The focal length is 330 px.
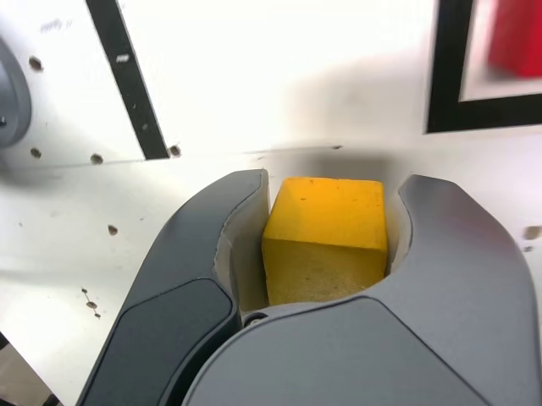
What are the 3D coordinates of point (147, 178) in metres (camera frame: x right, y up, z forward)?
(-0.091, 0.019, 0.248)

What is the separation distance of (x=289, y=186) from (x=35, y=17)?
195mm

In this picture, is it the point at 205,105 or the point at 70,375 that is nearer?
the point at 205,105

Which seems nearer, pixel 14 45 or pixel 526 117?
pixel 526 117

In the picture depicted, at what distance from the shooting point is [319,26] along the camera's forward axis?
177 mm

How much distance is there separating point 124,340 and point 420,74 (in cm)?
19.0

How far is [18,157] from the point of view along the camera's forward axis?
257 millimetres

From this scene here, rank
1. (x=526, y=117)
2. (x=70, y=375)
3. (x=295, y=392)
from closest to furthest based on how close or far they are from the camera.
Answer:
(x=295, y=392), (x=526, y=117), (x=70, y=375)

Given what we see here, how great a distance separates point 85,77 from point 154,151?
63mm

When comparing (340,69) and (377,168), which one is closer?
(340,69)

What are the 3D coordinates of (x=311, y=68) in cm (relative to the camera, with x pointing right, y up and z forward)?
(2.5, 7.8, 18.9)

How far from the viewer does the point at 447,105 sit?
0.617ft

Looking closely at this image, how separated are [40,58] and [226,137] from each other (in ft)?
0.425

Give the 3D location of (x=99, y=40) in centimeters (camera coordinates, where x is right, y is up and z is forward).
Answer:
(-10.3, 9.9, 19.9)

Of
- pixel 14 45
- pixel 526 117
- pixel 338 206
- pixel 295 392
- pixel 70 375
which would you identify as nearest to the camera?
pixel 295 392

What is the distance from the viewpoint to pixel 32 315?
0.375 m

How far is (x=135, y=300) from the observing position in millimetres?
73

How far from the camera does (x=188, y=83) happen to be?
20.5cm

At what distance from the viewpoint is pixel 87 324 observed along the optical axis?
367 mm

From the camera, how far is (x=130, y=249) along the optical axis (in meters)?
0.291

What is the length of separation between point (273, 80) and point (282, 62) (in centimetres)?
1.2

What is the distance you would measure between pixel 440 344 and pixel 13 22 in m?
0.272

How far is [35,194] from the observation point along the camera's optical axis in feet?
0.900
